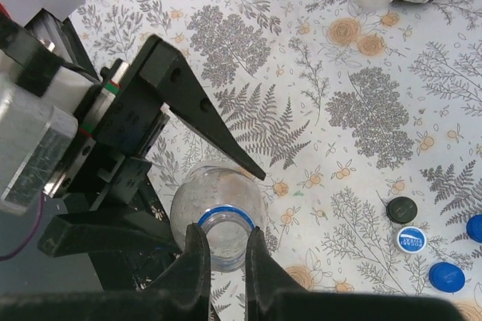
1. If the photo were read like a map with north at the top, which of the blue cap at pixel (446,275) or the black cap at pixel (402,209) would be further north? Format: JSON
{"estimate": "the black cap"}
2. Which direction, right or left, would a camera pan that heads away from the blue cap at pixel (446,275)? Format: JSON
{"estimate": "left"}
